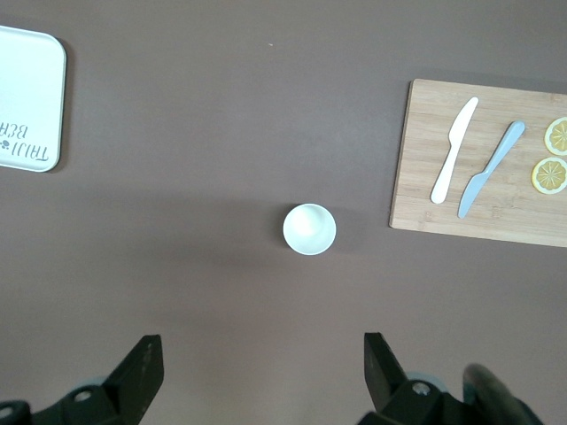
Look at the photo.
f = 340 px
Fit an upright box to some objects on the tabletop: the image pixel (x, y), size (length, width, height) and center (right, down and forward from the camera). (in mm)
small white cup: [308, 228], [78, 70, 65], [41, 23, 550] mm

